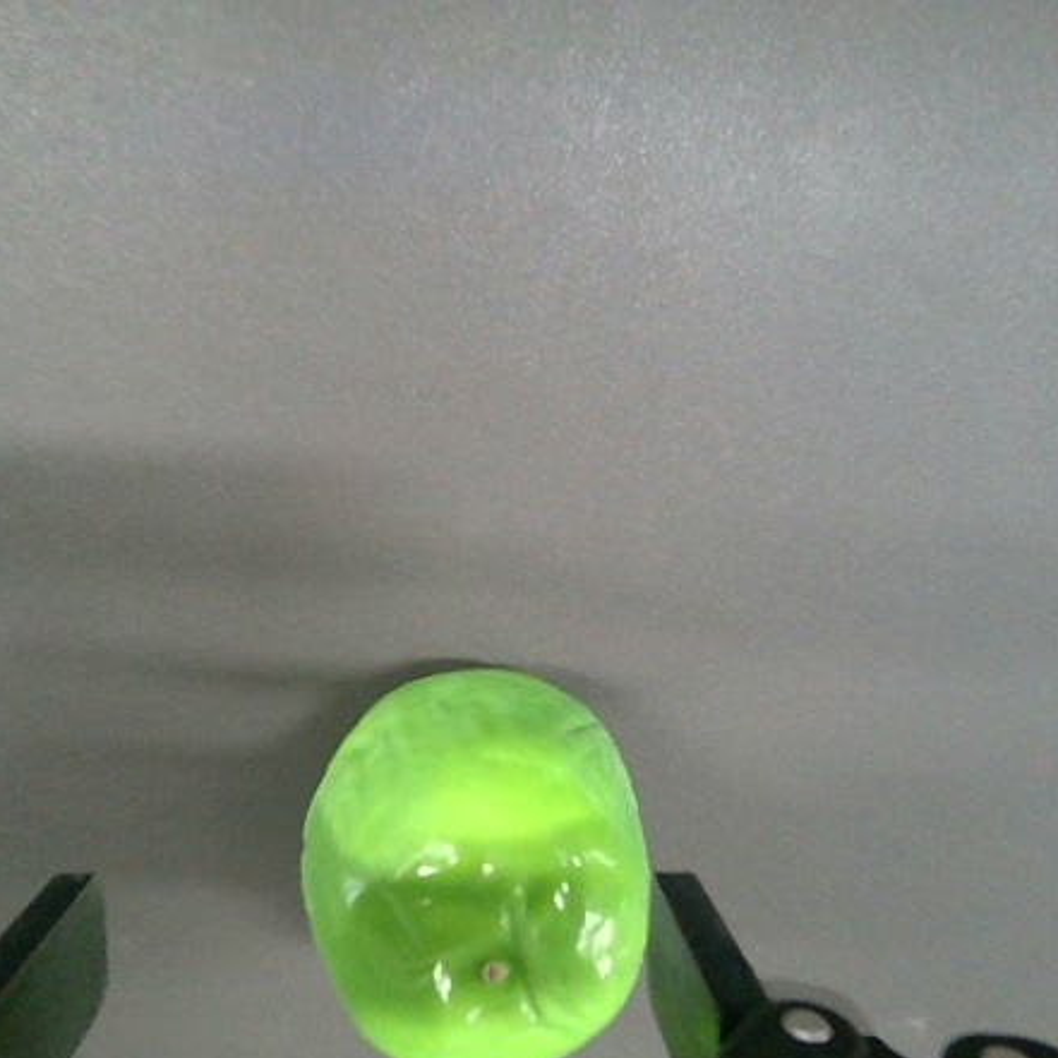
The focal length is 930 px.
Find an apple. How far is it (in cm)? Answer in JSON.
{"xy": [473, 850], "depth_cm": 15.3}
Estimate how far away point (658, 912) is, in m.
0.14
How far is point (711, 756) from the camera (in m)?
0.23
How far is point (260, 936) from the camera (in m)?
0.23
